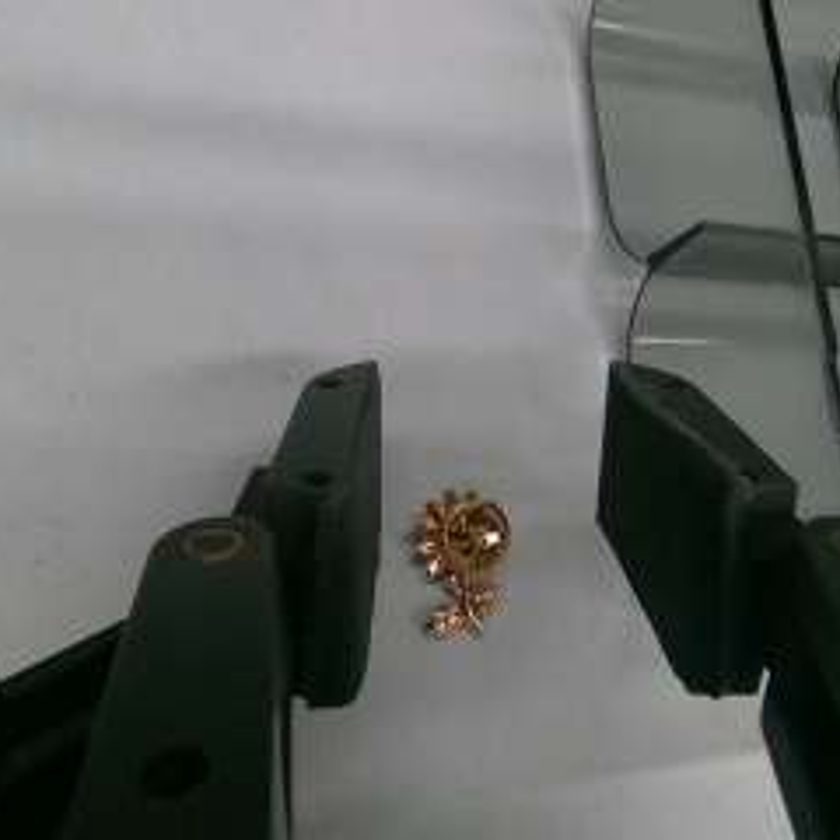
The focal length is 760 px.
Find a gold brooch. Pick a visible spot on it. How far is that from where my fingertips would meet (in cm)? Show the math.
Where the fingertips would meet: at (505, 470), depth ≈ 11.4 cm
Gold brooch: at (460, 561), depth ≈ 11.5 cm
Forward = object depth - fingertip depth = 11.5 - 11.4 = 0.1 cm
Right of the fingertips ≈ -0.7 cm
Down from the fingertips ≈ 1.4 cm
Total distance = √(forward² + right² + down²) = √(0.1² + (-0.7)² + 1.4²) = 1.6 cm
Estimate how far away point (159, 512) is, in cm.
10.7
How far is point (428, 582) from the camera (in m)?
0.117
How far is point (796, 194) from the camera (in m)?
0.094
